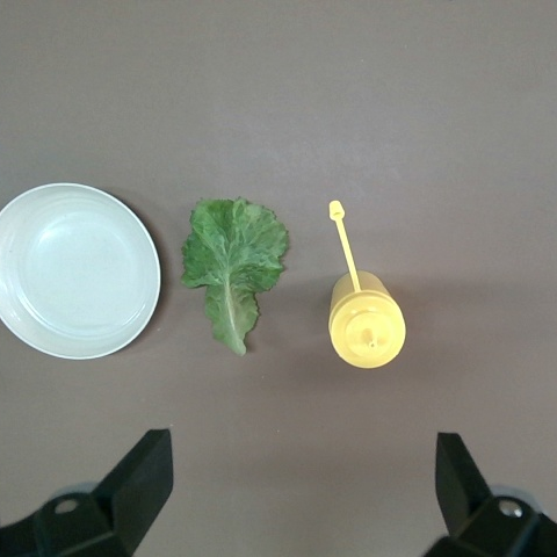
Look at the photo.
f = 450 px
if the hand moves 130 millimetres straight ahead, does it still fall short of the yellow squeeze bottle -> Yes
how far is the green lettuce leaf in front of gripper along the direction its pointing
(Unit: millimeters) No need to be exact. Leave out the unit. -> 347
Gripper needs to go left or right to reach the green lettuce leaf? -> left
